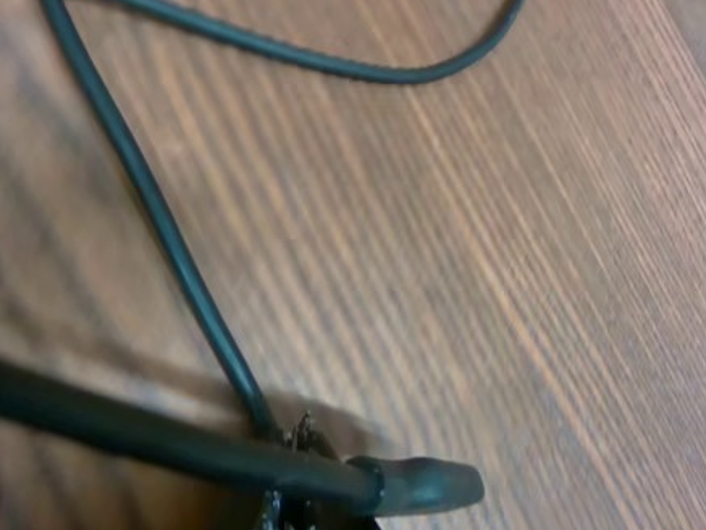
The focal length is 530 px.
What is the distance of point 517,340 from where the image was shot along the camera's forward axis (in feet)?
0.48

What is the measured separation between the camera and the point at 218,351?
10.2 cm

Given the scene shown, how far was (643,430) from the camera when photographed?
0.17 metres

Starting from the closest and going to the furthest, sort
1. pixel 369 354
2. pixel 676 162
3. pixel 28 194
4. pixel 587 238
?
pixel 28 194
pixel 369 354
pixel 587 238
pixel 676 162

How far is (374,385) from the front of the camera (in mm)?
120

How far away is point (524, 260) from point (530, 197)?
2.3 cm

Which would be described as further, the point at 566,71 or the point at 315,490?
the point at 566,71

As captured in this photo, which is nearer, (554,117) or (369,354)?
(369,354)

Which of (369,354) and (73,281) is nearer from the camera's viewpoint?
(73,281)

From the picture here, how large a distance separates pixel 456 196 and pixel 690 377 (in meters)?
0.11

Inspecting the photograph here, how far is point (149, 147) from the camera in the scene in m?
0.11

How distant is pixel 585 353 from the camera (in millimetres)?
161

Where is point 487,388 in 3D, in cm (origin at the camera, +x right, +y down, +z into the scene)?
(3.4, 3.2, 13.7)

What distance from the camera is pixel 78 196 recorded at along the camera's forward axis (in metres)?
0.10

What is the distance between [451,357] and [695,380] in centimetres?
10.5

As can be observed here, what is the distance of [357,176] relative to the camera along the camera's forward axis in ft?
0.44

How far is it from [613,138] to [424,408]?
137 mm

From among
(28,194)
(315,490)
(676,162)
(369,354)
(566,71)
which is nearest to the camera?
(315,490)

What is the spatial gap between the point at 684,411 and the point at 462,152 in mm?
111

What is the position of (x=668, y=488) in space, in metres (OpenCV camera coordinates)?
(0.092, 0.066, 0.163)

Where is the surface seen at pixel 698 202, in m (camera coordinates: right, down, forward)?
(0.136, -0.024, 0.221)

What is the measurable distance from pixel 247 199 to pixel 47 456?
0.06 m

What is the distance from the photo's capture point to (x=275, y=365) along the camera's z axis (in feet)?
0.36
